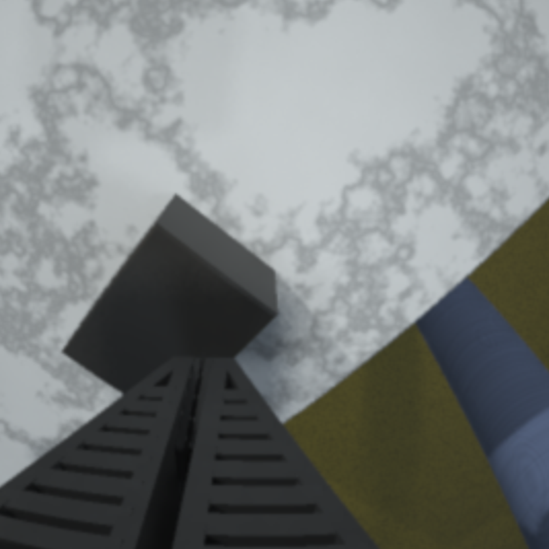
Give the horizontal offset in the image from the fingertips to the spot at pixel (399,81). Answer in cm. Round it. 5 centimetres right.
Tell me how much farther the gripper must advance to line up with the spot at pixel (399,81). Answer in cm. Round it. 3 centimetres.
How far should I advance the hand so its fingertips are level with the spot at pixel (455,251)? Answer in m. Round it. 0.03 metres.
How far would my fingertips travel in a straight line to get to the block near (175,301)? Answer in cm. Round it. 2 centimetres.
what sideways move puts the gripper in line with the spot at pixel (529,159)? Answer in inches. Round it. 3 inches right.
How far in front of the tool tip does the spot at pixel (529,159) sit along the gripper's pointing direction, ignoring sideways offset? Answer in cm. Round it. 3 centimetres.
